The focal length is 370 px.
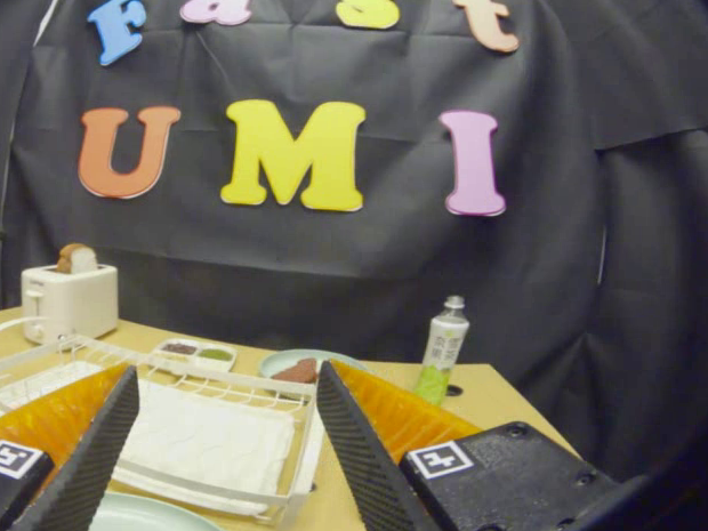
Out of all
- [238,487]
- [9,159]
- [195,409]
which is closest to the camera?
[238,487]

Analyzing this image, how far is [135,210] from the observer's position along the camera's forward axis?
32.57 inches

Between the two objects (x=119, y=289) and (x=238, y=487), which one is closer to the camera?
(x=238, y=487)

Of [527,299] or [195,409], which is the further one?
[527,299]

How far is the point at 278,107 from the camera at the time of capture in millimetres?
831

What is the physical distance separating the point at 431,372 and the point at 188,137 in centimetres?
82.7

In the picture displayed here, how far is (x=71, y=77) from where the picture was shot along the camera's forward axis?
2.286ft

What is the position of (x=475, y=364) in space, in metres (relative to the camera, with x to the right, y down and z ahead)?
(0.315, 0.277, 0.839)

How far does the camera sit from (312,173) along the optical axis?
0.861 metres

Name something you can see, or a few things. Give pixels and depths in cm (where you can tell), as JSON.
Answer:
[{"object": "white mat", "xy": [210, 443], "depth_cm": 35.9}, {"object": "white toaster", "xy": [70, 300], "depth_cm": 50.9}, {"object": "small bottle", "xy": [443, 350], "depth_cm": 54.8}, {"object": "small tray", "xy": [196, 355], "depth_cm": 64.2}, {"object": "white wire dish rack", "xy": [27, 369]}]

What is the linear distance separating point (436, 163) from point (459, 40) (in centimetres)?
44.2

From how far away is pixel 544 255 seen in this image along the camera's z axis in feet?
3.012

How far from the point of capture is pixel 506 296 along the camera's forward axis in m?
0.921

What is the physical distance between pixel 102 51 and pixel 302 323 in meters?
1.078

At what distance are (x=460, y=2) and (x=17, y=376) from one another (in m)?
1.477

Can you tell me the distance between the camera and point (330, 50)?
0.811 m

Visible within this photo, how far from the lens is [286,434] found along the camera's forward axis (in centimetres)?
42.3

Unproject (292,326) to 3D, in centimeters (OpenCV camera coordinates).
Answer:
(-14.2, 17.0, 88.2)
